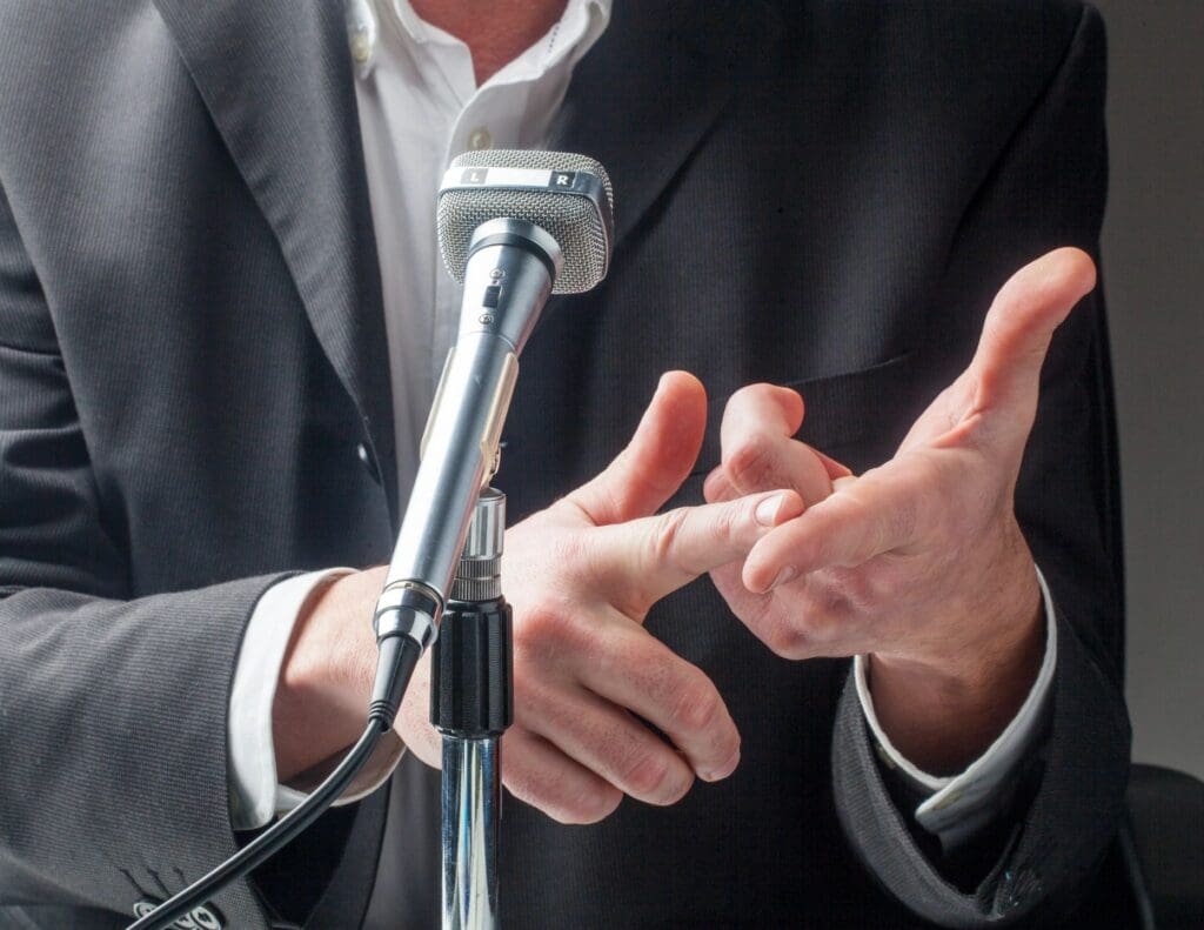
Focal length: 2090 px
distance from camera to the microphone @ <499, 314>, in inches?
Depth: 28.6 inches.
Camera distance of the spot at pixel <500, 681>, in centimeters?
Roughly 73.3 centimeters.
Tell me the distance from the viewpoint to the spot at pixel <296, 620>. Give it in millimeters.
About 998 millimeters.
